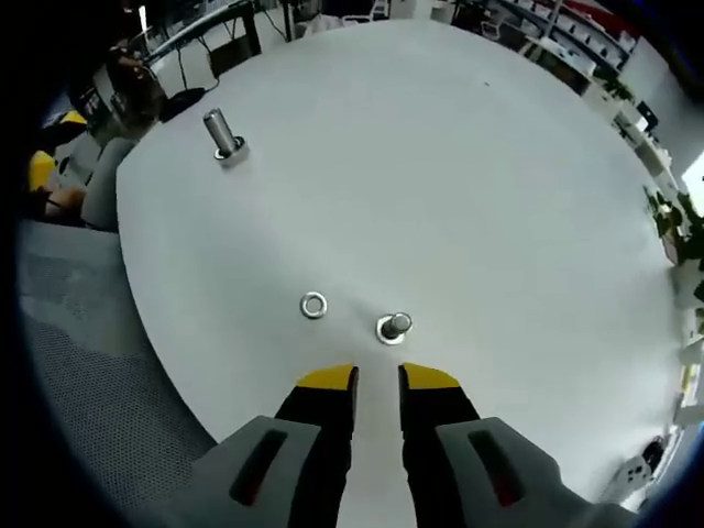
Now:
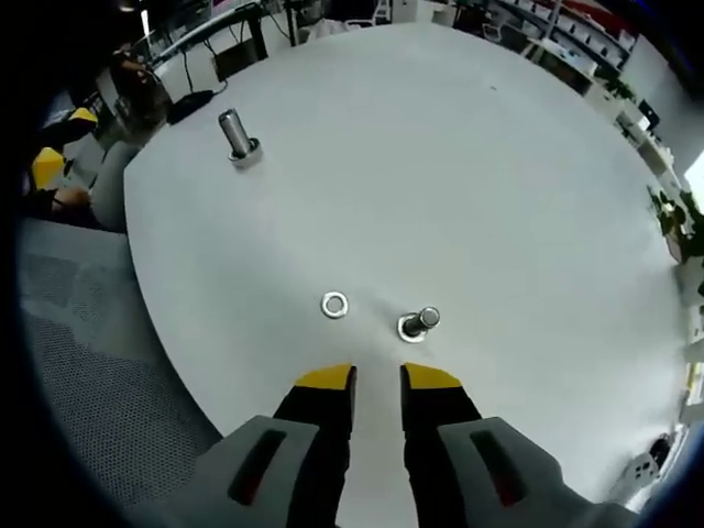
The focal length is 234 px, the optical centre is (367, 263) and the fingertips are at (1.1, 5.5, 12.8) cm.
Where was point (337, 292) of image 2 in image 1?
[316, 292]
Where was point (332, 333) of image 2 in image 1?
[312, 334]
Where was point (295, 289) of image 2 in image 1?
[279, 290]
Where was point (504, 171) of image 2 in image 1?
[496, 169]
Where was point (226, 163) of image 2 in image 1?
[212, 162]
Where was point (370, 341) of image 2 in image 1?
[349, 342]
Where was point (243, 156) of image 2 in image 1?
[229, 155]
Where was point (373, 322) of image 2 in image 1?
[352, 324]
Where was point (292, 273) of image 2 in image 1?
[274, 273]
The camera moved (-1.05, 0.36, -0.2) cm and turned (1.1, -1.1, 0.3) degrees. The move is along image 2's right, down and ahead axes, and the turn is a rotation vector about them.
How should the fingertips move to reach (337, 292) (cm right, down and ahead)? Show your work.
Match in image 1: (316, 292)
Lens distortion: small
With the camera's turn undone = (316, 292) rotated by (-1.1, 1.1, -0.3) degrees = (321, 297)
Parallax in x = 321 - 337 = -16 px
Pixels from centre = 321 - 367 = -46 px
Depth = (focal length * move right - pixels from centre * move ahead) / parallax = (234 * (-1.05) - (-46) * (-0.2)) / (-16) = (-245.7 - 9.2) / (-16) = -254.9 / (-16) = 15.9 cm
Right of the camera = (x - centre x) * depth / focal length = (337 - 367) * 15.9 / 234 = -2.0 cm
Down from the camera = (y - centre y) * depth / focal length = (292 - 263) * 15.9 / 234 = 2.0 cm
Offset = (right, down, depth) - fingertips = (-2.0, 2.0, 15.9) - (1.1, 5.5, 12.8) = (-3.1, -3.5, 3.1) cm
Would the fingertips close on that exact spot? no
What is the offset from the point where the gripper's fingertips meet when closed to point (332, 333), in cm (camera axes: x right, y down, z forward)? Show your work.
Match in image 1: (312, 334)
Lens distortion: too large to triangulate
Depth by eye ~ 15.3 cm
Right of the camera ~ -2.4 cm
Down from the camera ~ 4.8 cm
Offset = (right, down, depth) - fingertips = (-2.4, 4.8, 15.3) - (1.1, 5.5, 12.8) = (-3.5, -0.7, 2.5) cm
Would the fingertips close on that exact spot? no
